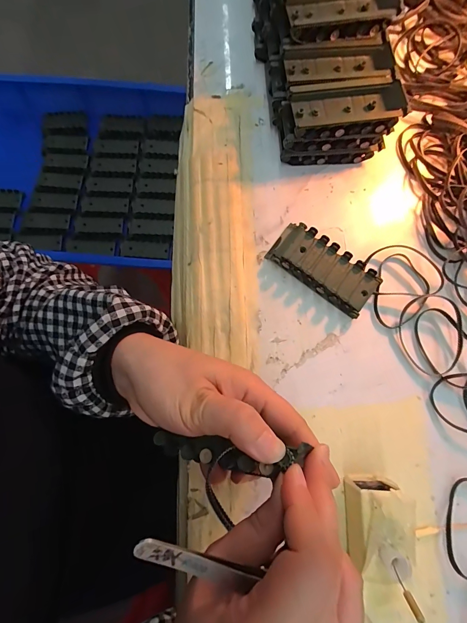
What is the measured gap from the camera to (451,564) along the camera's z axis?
237 mm

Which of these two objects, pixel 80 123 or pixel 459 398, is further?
pixel 80 123

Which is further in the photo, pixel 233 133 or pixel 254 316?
pixel 233 133

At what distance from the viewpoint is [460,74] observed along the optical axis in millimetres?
339

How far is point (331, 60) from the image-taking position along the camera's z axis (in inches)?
11.54

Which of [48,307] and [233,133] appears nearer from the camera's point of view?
[48,307]

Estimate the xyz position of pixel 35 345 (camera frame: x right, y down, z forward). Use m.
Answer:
(-0.164, 0.028, 0.258)

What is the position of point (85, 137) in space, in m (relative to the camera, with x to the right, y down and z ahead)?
(-0.303, -0.356, 0.639)

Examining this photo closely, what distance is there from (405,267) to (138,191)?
1.692 ft

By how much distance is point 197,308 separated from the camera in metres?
0.270

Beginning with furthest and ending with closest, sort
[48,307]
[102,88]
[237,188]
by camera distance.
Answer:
[102,88], [237,188], [48,307]

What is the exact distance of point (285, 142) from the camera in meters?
0.286

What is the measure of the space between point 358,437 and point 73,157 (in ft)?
2.299

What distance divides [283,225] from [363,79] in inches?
5.67

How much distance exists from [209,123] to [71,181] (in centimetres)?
42.3

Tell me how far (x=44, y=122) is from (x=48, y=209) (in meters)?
0.204

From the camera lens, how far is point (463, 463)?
0.833 ft

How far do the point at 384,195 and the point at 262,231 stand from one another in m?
0.131

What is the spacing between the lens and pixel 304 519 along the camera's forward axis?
134mm

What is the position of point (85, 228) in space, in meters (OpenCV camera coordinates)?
(-0.283, -0.159, 0.595)

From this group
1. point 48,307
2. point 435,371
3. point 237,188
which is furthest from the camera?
point 237,188

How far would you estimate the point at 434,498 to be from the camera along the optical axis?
249 millimetres

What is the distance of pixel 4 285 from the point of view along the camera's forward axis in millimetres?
268
